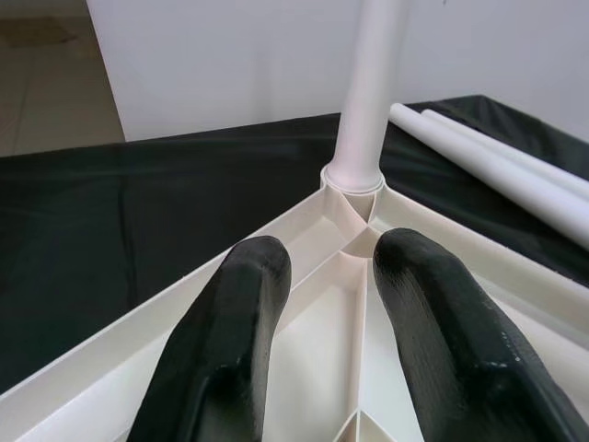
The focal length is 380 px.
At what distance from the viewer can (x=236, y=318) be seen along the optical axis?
64mm

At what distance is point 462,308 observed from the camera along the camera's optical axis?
64 millimetres

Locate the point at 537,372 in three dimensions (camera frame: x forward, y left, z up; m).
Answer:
(0.058, -0.037, -0.023)

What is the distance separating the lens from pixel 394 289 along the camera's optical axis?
88 millimetres

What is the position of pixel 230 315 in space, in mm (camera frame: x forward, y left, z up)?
(64, 12, -16)

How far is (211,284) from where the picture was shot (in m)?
0.07

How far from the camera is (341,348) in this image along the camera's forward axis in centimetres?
22.5

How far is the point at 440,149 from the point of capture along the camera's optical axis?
1.518ft

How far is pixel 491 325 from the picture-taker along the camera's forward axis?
0.06m

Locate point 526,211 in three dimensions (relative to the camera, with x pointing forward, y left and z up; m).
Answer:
(0.381, -0.233, 0.010)

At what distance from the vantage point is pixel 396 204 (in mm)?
296

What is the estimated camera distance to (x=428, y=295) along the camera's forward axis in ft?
0.23
